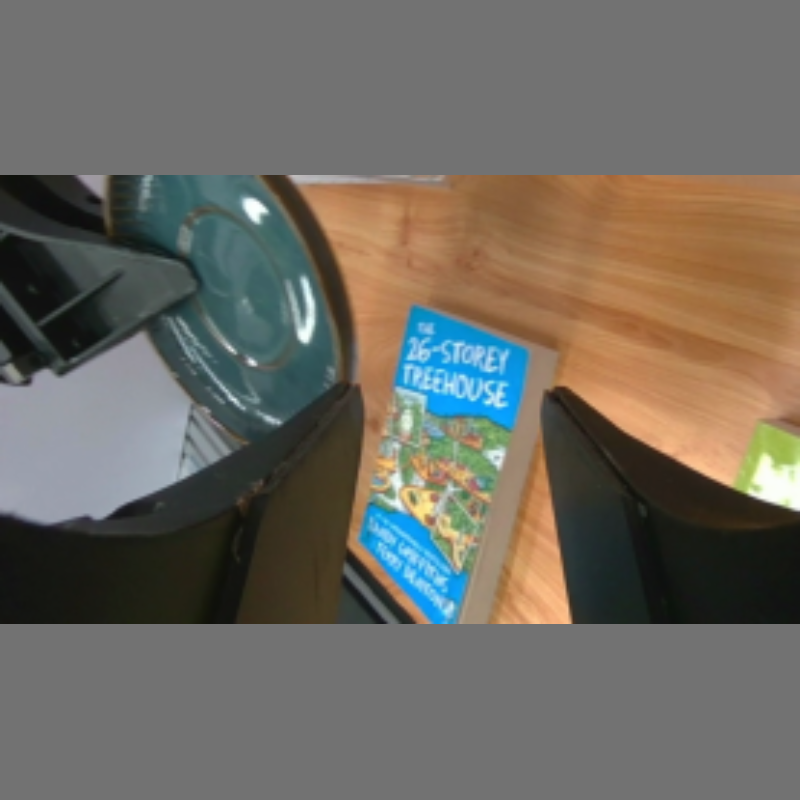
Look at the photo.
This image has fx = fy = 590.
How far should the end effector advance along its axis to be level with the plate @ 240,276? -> 77 millimeters
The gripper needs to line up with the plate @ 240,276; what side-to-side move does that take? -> 81 millimeters left
